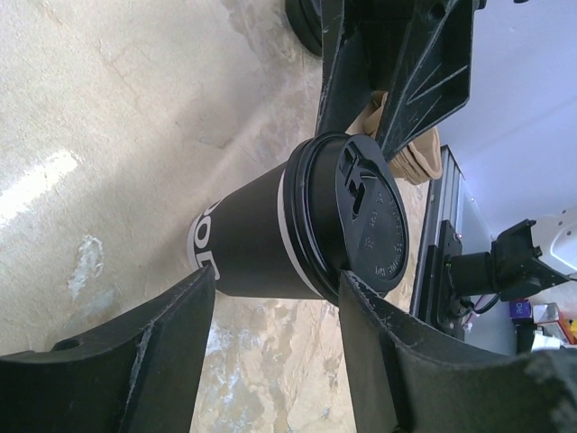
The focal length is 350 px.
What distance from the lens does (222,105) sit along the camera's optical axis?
0.909 ft

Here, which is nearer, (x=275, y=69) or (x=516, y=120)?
(x=275, y=69)

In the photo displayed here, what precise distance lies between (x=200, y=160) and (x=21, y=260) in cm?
12.3

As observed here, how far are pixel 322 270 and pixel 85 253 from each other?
0.125m

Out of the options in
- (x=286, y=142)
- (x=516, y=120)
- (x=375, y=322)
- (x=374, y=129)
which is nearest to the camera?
(x=375, y=322)

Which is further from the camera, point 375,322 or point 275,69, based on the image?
point 275,69

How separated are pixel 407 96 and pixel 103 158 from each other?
6.81 inches

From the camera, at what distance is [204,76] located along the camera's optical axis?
0.881ft

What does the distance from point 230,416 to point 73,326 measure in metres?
0.113

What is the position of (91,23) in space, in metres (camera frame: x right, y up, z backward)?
(-0.122, 0.118, -0.209)

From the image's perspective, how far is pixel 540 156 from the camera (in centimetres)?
66.4

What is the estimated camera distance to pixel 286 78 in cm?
35.1

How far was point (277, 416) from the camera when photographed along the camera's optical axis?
252mm

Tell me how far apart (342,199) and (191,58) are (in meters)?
0.189

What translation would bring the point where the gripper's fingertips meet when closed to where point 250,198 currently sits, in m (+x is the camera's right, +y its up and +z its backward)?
(-0.014, 0.035, -0.031)

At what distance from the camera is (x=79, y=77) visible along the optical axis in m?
0.198

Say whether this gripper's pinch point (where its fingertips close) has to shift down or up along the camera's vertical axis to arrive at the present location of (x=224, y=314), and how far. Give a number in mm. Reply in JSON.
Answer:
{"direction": "down", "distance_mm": 40}

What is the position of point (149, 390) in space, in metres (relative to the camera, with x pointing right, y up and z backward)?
(-0.033, -0.039, -0.079)

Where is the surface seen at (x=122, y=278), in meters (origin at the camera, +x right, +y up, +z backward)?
(-0.095, -0.032, -0.192)

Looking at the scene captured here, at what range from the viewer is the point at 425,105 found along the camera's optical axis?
0.693 ft

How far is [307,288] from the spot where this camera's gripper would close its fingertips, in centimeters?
1.8

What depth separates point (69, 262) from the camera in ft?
0.573

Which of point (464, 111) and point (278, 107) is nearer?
point (278, 107)

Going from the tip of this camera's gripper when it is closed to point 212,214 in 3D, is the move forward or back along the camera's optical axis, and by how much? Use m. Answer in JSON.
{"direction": "forward", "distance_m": 0.060}

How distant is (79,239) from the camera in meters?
0.180

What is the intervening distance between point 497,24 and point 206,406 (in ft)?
2.102

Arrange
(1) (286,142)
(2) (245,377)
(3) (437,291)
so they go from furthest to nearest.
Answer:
(3) (437,291)
(1) (286,142)
(2) (245,377)
